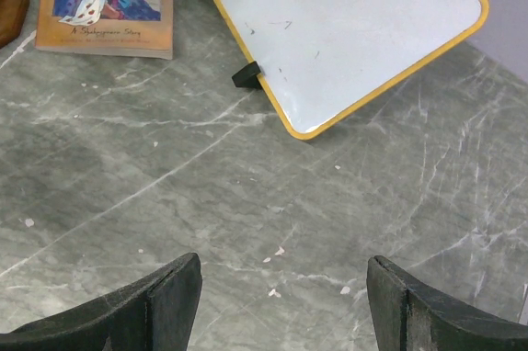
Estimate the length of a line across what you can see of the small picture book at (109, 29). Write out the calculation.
Actual size ≈ 13.0 cm
Edges: (37, 29), (172, 29)
Apparent size = 172 - 37 = 135 px
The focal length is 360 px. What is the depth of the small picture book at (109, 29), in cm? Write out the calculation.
Distance = focal length × actual size / apparent size = 360 × 13.0 / 135 = 34.7 cm
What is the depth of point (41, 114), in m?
0.34
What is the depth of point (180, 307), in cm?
12.2
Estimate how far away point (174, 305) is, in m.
0.12
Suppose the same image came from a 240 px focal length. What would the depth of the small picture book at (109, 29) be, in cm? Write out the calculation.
Distance = focal length × actual size / apparent size = 240 × 13.0 / 135 = 23.1 cm
